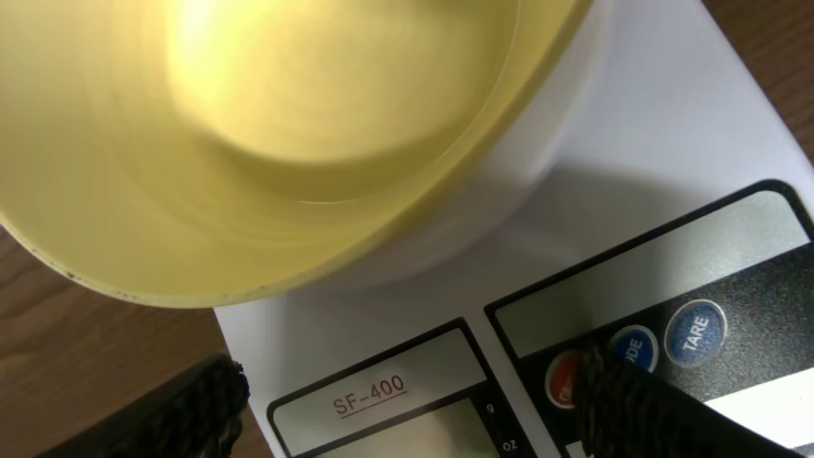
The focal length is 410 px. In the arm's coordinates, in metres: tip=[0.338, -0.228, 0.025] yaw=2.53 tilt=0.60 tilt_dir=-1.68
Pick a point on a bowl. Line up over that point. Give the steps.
Bowl: pixel (281, 140)
Where the gripper would land: (423, 361)
Offset right in the image: about -0.030 m
Offset up in the image: about 0.056 m
Image right, in the arm's axes = (cos(yaw), sin(yaw)) = (cos(2.53), sin(2.53)) = (-0.819, 0.574)
Image up, in the arm's axes = (-sin(yaw), cos(yaw)) = (-0.574, -0.819)
Move = offset right * image right + offset up * image up = -0.030 * (-0.819, 0.574) + 0.056 * (-0.574, -0.819) = (-0.008, -0.063) m
New position = tip + move = (0.338, -0.228) + (-0.008, -0.063) = (0.330, -0.291) m
Length of the move = sqrt((-0.008)^2 + (-0.063)^2) = 0.064 m
Lined up to begin with (within 0.02 m)? 0.064 >= 0.02, so no
